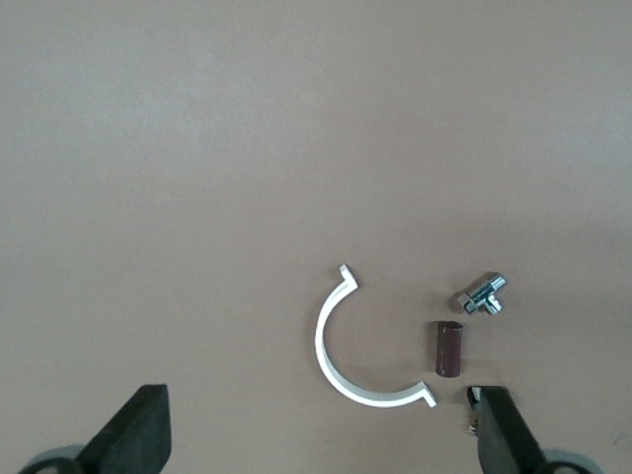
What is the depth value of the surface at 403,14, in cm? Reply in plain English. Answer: In camera coordinates, the surface at 403,14 has a depth of 58.2 cm.
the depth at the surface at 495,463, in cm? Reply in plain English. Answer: Seen from the camera, the surface at 495,463 lies at a depth of 14.0 cm.
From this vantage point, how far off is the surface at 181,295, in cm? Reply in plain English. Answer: The surface at 181,295 has a depth from the camera of 64.9 cm.
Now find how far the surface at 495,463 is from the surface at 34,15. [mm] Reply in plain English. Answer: The segment joining the surface at 34,15 and the surface at 495,463 has a length of 673 mm.
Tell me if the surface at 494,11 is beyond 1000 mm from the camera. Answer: no
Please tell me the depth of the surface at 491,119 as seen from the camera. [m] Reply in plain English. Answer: The range from the camera to the surface at 491,119 is 0.593 m.
